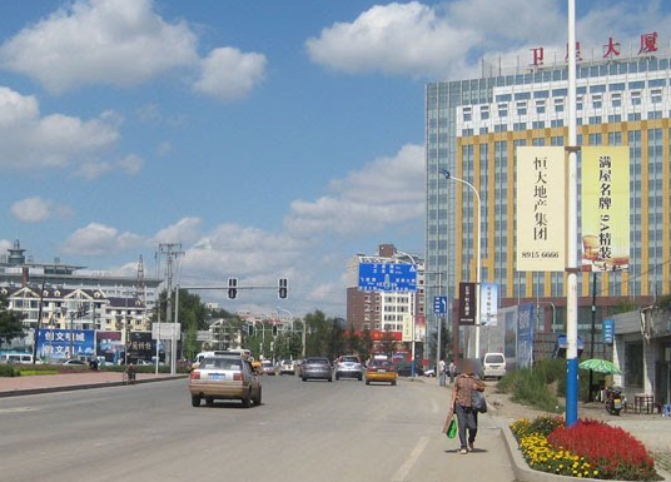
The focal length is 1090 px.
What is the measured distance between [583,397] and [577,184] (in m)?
27.5

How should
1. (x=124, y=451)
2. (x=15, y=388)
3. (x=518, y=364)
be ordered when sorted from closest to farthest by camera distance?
(x=124, y=451), (x=15, y=388), (x=518, y=364)

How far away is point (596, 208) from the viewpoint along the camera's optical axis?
19981 millimetres

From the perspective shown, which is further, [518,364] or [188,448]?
[518,364]

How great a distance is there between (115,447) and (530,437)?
7171mm

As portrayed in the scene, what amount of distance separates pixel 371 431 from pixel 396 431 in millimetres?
672

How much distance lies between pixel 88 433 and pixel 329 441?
495 centimetres

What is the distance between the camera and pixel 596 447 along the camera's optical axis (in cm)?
1519

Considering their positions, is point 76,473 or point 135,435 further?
point 135,435

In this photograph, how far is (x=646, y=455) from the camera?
15.3 m

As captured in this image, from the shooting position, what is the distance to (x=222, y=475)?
15290 millimetres

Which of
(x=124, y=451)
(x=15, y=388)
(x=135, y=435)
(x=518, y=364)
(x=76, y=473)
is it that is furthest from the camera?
(x=518, y=364)

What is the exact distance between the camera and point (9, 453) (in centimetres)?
1716

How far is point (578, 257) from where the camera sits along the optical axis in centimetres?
1888

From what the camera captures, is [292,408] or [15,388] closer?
[292,408]

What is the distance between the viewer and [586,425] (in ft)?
57.4

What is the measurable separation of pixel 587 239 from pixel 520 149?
199cm

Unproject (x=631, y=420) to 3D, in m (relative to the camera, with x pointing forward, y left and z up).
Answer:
(33.04, -8.72, -5.33)

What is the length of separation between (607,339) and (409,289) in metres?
24.0

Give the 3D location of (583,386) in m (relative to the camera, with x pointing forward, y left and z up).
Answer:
(43.91, -9.75, -5.76)

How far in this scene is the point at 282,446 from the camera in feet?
67.3

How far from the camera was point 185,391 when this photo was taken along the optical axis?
47.0 meters

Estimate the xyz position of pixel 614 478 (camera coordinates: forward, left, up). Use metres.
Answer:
(14.57, -3.64, -3.13)
